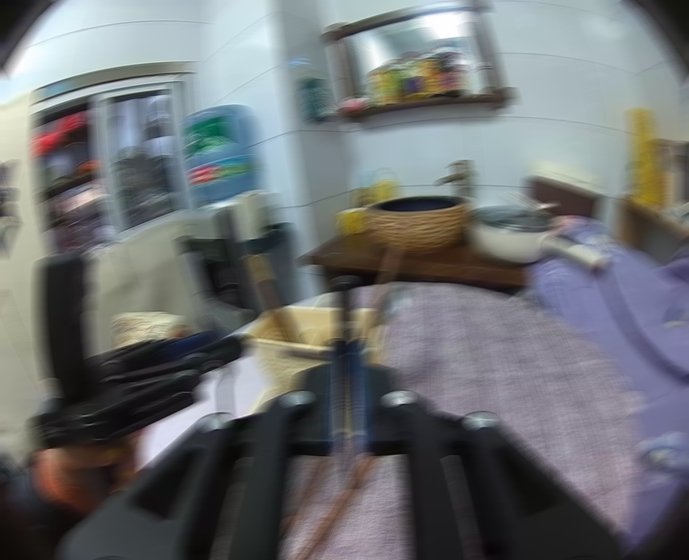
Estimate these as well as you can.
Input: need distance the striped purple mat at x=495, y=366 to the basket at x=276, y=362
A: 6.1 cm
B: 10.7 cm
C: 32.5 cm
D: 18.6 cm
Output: C: 32.5 cm
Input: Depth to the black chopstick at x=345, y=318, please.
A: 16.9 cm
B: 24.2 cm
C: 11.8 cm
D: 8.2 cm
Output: C: 11.8 cm
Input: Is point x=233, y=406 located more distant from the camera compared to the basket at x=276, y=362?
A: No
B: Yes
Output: B: Yes
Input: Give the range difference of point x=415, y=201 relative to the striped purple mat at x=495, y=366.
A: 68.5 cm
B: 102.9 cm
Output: A: 68.5 cm
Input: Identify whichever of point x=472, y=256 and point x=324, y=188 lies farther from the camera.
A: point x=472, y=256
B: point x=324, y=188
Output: B: point x=324, y=188
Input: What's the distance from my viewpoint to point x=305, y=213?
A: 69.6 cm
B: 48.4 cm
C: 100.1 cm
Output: C: 100.1 cm
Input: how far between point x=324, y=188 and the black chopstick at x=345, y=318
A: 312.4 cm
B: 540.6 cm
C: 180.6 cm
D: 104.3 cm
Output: D: 104.3 cm
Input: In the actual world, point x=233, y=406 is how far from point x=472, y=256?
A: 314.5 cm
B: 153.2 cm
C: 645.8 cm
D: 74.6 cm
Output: D: 74.6 cm
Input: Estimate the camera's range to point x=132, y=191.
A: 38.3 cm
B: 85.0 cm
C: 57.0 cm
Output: B: 85.0 cm
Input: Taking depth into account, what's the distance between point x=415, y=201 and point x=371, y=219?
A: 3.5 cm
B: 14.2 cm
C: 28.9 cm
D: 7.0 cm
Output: C: 28.9 cm
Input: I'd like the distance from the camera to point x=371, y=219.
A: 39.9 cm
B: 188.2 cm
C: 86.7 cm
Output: C: 86.7 cm
